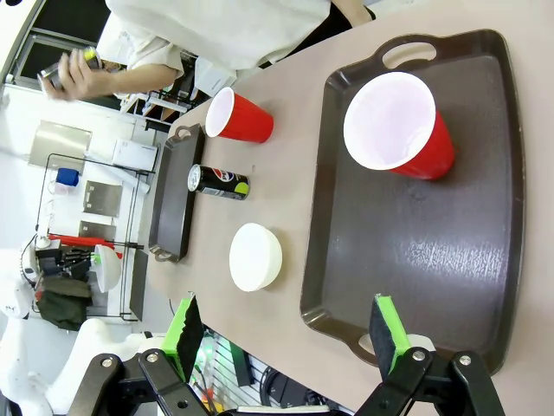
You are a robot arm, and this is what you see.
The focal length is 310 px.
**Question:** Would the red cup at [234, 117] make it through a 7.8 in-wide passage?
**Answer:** Yep.

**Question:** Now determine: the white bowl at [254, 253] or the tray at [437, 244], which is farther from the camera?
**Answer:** The white bowl.

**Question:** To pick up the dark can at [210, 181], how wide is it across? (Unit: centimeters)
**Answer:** That'd be about 5 cm.

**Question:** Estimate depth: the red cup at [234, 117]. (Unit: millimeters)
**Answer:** I'd estimate 530 mm.

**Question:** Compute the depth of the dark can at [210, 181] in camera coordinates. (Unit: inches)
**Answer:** Depth: 22 in.

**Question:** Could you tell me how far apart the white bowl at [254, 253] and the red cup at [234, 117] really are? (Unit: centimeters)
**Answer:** Looks like 24 cm.

